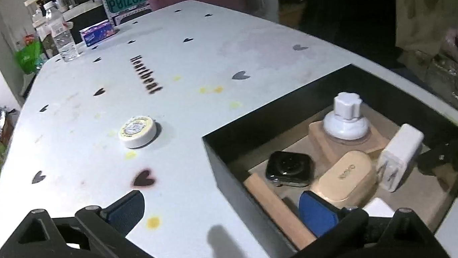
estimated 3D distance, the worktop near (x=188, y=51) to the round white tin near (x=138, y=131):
27.0 cm
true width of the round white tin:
5.1 cm
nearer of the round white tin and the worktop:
the round white tin
